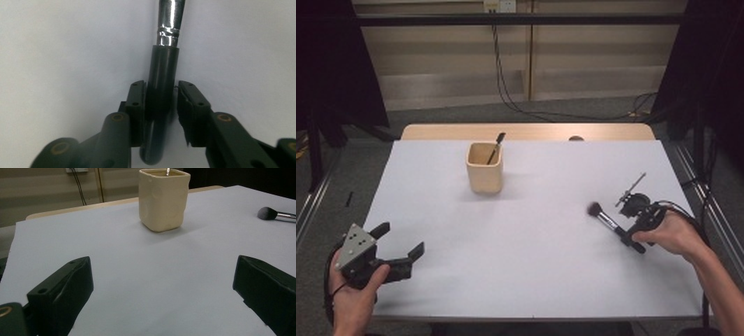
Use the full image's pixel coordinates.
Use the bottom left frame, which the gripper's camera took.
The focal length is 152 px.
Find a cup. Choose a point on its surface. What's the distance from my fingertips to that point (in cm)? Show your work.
Where the fingertips would meet: pixel (161, 261), depth ~ 11.4 cm
Cup: pixel (163, 201), depth ~ 27.4 cm
Ahead = object depth - fingertip depth = 27.4 - 11.4 = 16.0 cm
Right of the fingertips ~ 1.8 cm
Down from the fingertips ~ -9.9 cm
Distance = sqrt(ahead**2 + right**2 + down**2) = sqrt(16.0**2 + 1.8**2 + (-9.9)**2) = 18.9 cm
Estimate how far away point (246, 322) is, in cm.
16.9
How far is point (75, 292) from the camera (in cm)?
7.4
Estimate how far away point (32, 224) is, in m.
0.341
